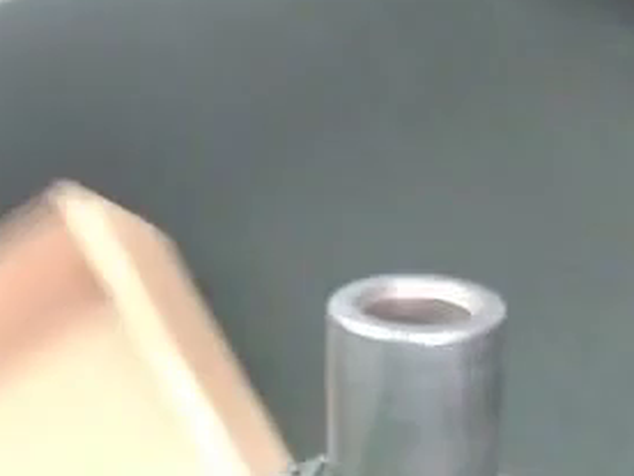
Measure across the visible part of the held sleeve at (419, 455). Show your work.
Actual size: about 2.0 cm
Endpoints: (327, 455), (497, 455)
Size in the image = 497 - 327 = 170 px
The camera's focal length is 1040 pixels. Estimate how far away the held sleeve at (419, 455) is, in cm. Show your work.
Depth = focal length * actual size / size in the image = 1040 * 2.0 / 170 = 12.2 cm
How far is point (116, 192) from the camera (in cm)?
31.3
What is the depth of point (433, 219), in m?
0.280
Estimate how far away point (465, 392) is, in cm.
11.4
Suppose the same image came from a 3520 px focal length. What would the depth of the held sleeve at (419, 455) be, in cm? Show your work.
Depth = focal length * actual size / size in the image = 3520 * 2.0 / 170 = 41.4 cm
